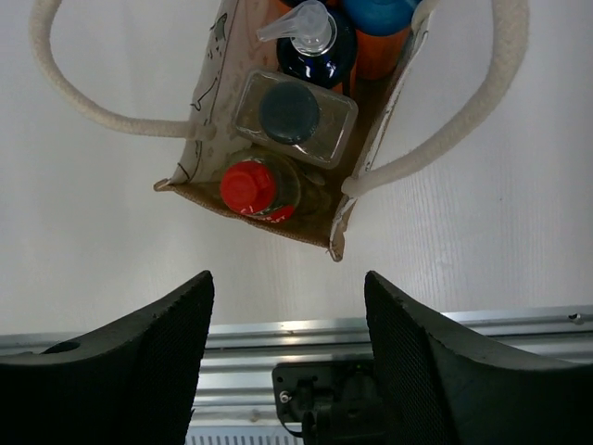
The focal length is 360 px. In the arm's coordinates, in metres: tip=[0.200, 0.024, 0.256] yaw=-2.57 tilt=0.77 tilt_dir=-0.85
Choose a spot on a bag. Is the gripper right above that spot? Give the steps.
Bag: pixel (235, 51)
Going straight down, the gripper lands at: (308, 241)
Gap right in the image ≈ -0.059 m
Gap up in the image ≈ 0.136 m
Image right, in the arm's axes = (cos(yaw), sin(yaw)) = (cos(-2.57), sin(-2.57)) = (-0.841, -0.541)
Image up, in the arm's axes = (-sin(yaw), cos(yaw)) = (0.541, -0.841)
Move = gap right × image right + gap up × image up = -0.059 × (-0.841, -0.541) + 0.136 × (0.541, -0.841) = (0.123, -0.082) m
Target = tip + move = (0.200, 0.024) + (0.123, -0.082) = (0.323, -0.058) m
Distance to move = √(0.123² + (-0.082)²) = 0.148 m
Lined up (within 0.02 m)? 0.148 ≥ 0.02, so no
